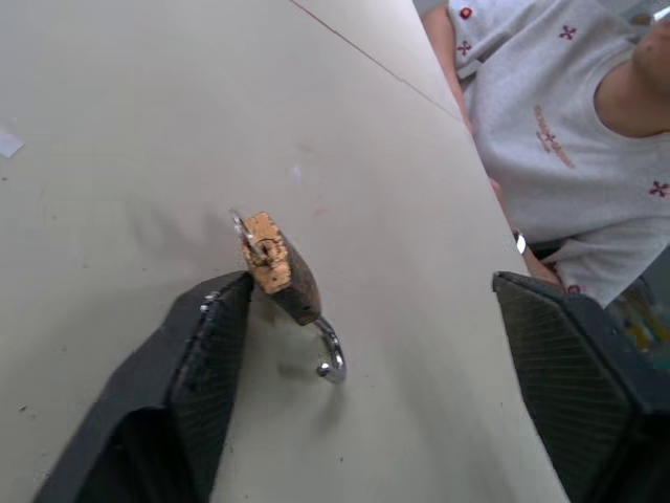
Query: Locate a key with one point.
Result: not found
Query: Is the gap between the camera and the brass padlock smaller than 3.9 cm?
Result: no
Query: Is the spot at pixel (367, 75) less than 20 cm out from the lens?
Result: no
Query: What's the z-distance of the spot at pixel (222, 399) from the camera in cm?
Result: 7.7
